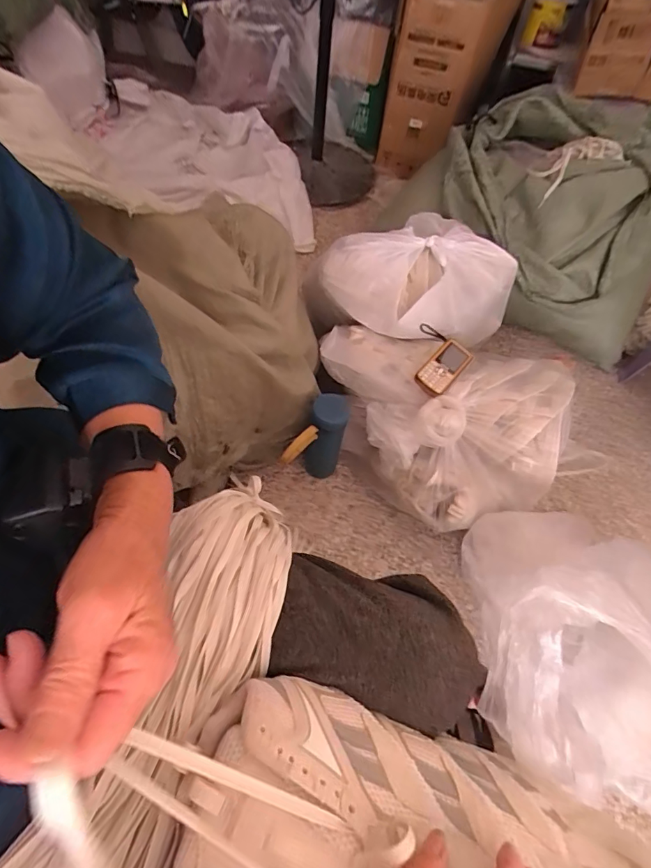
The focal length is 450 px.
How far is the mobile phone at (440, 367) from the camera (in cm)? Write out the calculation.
Edges: (462, 346), (424, 389)
True size parallel to the image plane ≈ 9.8 cm
Size in the image = √((462 - 424)² + (389 - 346)²) = 57 px
Depth = focal length · true size / size in the image = 450 · 9.8 / 57 = 77.4 cm
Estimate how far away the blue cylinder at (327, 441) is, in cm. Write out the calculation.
Edges: (335, 394), (317, 479)
True size parallel to the image plane ≈ 16.6 cm
Size in the image = √((335 - 317)² + (479 - 394)²) = 87 px
Depth = focal length · true size / size in the image = 450 · 16.6 / 87 = 85.9 cm
